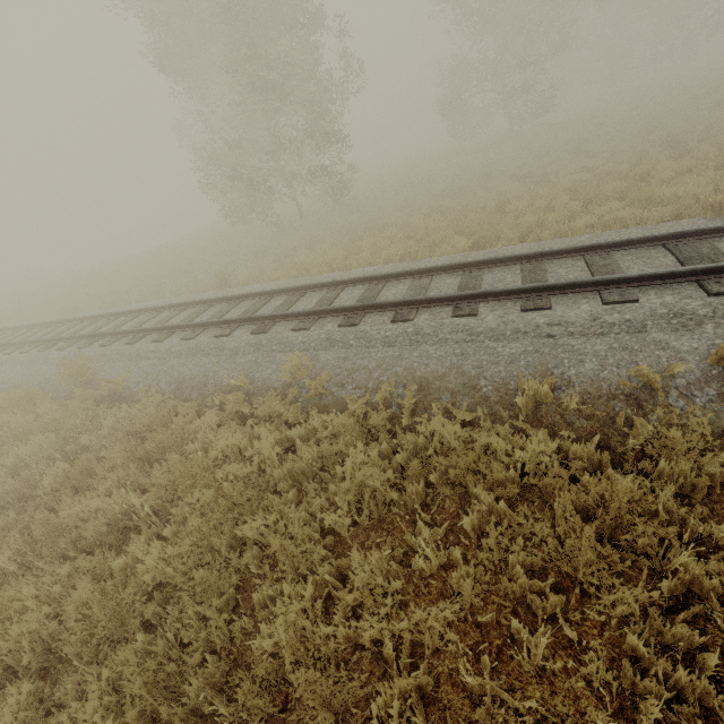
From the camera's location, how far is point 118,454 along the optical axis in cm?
559

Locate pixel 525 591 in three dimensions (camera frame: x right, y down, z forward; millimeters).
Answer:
(1401, 1963, 3102)

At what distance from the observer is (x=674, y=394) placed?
13.0ft

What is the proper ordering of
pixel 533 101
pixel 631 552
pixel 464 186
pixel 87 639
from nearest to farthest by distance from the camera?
pixel 631 552 → pixel 87 639 → pixel 464 186 → pixel 533 101

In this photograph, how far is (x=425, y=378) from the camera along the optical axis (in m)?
5.24

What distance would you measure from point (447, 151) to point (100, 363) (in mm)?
34129

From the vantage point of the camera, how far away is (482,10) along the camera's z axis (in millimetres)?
20891

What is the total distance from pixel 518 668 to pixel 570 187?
43.6 feet

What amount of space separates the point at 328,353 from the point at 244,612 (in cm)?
400

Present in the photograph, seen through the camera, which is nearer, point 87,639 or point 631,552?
point 631,552

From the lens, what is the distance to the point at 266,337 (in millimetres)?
7555

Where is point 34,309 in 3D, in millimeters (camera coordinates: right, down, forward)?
(-18490, -2970, 20438)

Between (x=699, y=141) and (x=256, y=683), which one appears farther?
(x=699, y=141)

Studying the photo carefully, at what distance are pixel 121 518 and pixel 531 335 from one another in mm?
6251

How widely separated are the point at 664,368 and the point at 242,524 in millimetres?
5233

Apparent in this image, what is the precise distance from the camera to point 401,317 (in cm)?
653

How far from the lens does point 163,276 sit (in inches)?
703

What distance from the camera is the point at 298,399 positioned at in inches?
233

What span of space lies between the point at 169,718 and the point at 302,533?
1670 mm

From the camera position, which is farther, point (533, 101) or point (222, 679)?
point (533, 101)

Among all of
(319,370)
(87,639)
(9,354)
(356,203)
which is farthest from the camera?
(356,203)

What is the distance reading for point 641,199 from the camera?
352 inches
